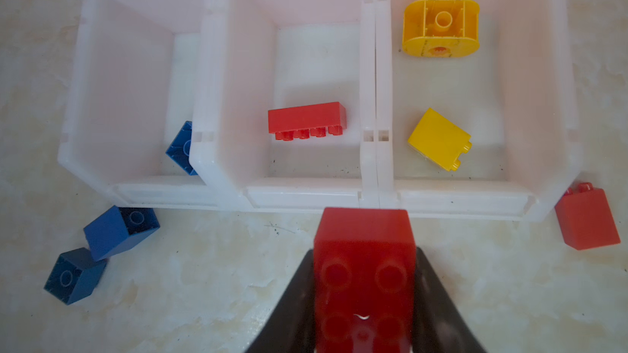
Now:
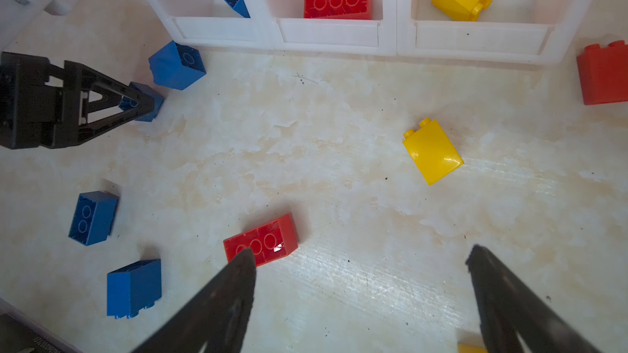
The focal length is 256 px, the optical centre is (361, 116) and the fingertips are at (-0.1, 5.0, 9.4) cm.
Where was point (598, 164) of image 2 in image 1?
[586, 304]
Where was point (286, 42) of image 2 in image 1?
[256, 207]
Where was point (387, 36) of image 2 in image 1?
[369, 204]
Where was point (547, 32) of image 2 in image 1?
[529, 200]
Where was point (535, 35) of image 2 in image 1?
[517, 202]
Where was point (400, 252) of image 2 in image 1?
out of view
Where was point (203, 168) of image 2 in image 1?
[164, 346]
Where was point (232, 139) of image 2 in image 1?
[198, 307]
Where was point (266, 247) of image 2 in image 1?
out of view
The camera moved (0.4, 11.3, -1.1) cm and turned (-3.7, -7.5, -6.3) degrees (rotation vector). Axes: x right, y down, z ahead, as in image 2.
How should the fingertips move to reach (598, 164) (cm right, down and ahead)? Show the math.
Match in image 1: (586, 304)
Lens distortion: small
With the camera's turn undone = (586, 304) rotated by (3.7, 7.5, 6.3) degrees = (615, 328)
Parallax in y = 328 − 164 = 164 px
Pixels from centre = 328 − 116 = 212 px
Depth = (focal length × move down − pixels from centre × move ahead) ÷ parallax = (256 × 11.3 − 212 × (-1.1)) ÷ 164 = (2892.8 − (-233.2)) ÷ 164 = 3126 ÷ 164 = 19.1 cm
Right of the camera ≈ 17.7 cm
Down from the camera ≈ 3.4 cm
From the fingertips = (right, down, depth) − fingertips = (17.7, 3.4, 19.1) − (-0.1, 5.0, 9.4) = (17.8, -1.6, 9.7) cm
Is that point where the fingertips would close? no
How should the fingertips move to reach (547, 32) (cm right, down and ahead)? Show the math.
Match in image 1: (529, 200)
Lens distortion: small
With the camera's turn undone = (529, 200) rotated by (3.7, 7.5, 6.3) degrees = (566, 210)
Parallax in y = 210 − 32 = 178 px
Pixels from centre = 210 − 116 = 94 px
Depth = (focal length × move down − pixels from centre × move ahead) ÷ parallax = (256 × 11.3 − 94 × (-1.1)) ÷ 178 = (2892.8 − (-103.4)) ÷ 178 = 2996.2 ÷ 178 = 16.8 cm
Right of the camera ≈ 12.2 cm
Down from the camera ≈ -5.2 cm
From the fingertips = (right, down, depth) − fingertips = (12.2, -5.2, 16.8) − (-0.1, 5.0, 9.4) = (12.3, -10.2, 7.4) cm
Is that point where the fingertips would close? no
